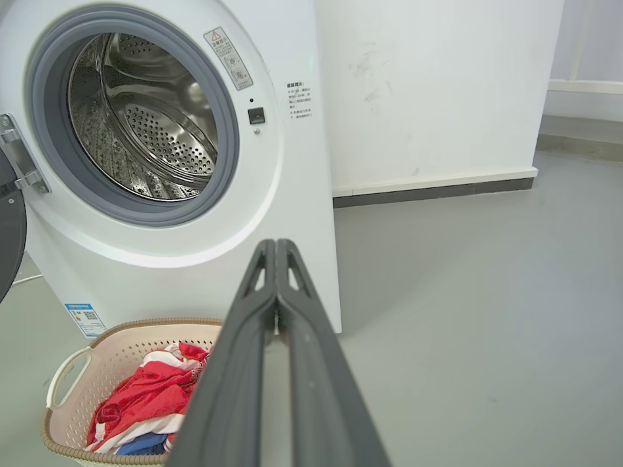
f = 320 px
Query: I want to know how far pixel column 114, row 297 is from the camera. (in cm) Digits only.
Result: 63.4
Query: i need the depth for pixel column 564, row 65
(in cm) Digits only.
Result: 135.1
Query: From the camera, how far is pixel column 233, row 161, in cm? Digits only.
Result: 49.4
Query: If I'm looking through this camera, how far away is pixel column 502, row 92, in cm? Digits only.
Result: 98.3
Query: camera-to-pixel column 455, row 160 minus camera-to-pixel column 432, row 310, in cm? Digits only.
Result: 33.7
Query: Less than 59 centimeters between the lens and pixel column 453, row 97?
Result: no
Query: How far is pixel column 455, row 160 from pixel column 233, row 161, in cm? Digits only.
Result: 84.1
